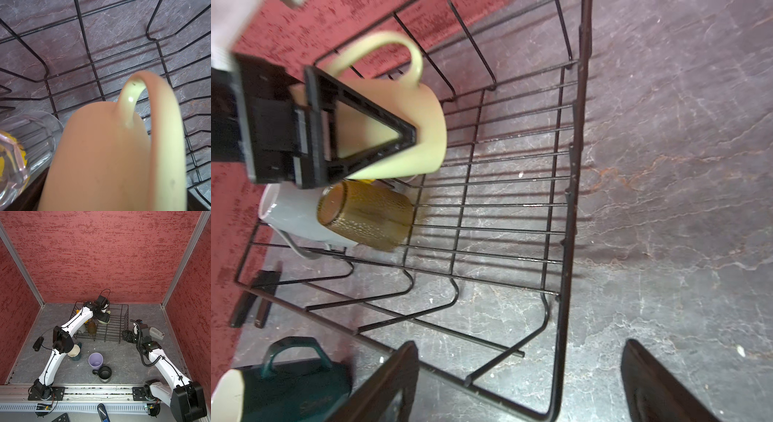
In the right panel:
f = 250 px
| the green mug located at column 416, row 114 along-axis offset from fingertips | 164 millimetres |
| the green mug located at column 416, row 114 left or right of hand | left |
